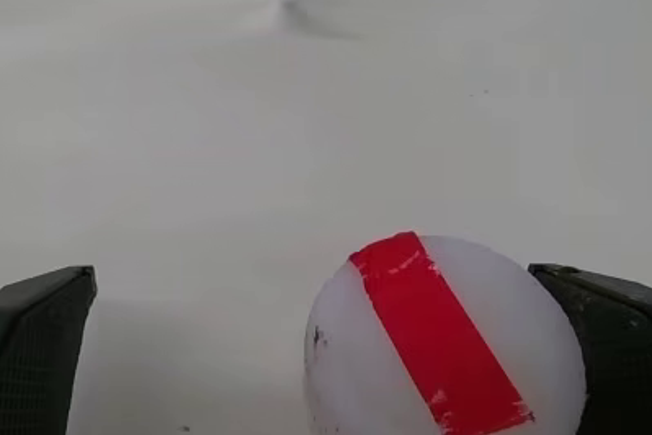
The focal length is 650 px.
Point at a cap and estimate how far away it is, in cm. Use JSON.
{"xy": [446, 370], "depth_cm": 7.8}
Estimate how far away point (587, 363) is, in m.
0.080
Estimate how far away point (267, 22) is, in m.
0.168
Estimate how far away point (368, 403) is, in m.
0.079
